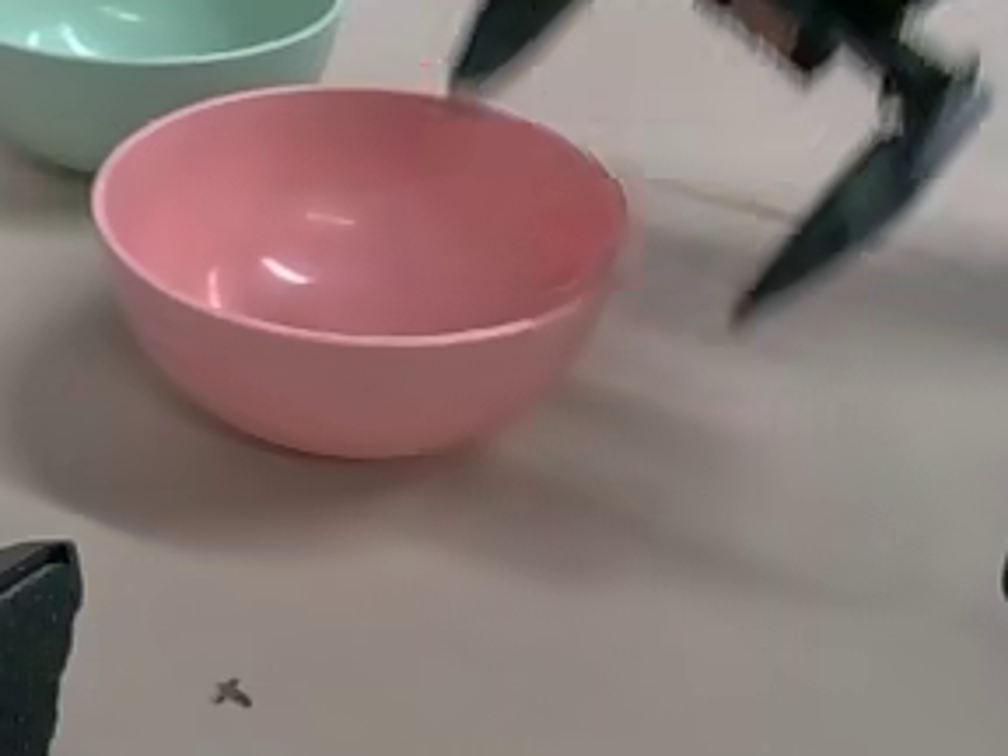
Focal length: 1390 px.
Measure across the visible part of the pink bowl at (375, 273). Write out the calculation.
Physical size ≈ 11.6 cm
Opposite edges: (117, 273), (614, 273)
Size in pixels = 614 - 117 = 497 px
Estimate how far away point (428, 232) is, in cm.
40.4
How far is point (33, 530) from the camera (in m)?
0.32
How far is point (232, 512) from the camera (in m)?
0.33
